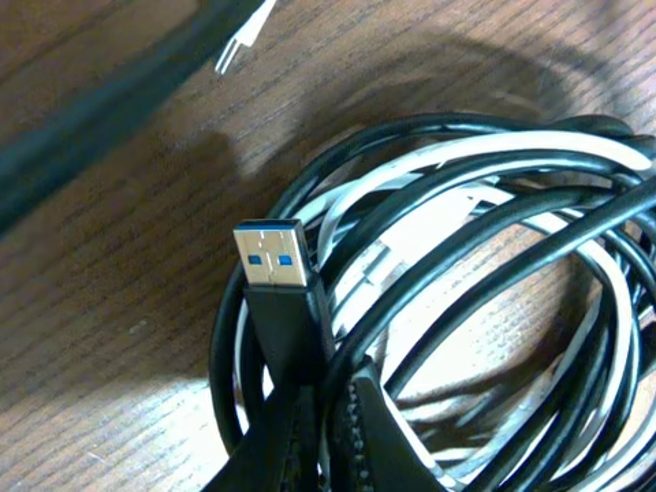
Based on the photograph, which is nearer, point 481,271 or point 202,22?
point 202,22

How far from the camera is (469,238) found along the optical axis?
8.1 centimetres

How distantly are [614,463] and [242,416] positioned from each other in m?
0.096

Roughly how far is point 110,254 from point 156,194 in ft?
0.051

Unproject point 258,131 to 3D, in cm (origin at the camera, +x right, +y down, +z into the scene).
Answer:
(-1.4, -2.4, 9.2)

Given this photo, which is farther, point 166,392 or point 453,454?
point 453,454

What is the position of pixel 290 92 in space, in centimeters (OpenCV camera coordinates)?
(-0.8, -3.2, 9.1)

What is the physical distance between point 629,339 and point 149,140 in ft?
0.408

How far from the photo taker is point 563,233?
0.273ft

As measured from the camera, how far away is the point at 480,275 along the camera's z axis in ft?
0.373

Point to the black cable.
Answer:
[541,253]

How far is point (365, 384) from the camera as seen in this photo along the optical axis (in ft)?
0.273

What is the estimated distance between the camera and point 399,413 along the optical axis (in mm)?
125

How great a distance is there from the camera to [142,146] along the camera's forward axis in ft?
0.281

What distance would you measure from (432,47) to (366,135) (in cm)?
2.6

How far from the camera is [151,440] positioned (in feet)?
0.339

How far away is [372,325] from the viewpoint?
3.17 inches
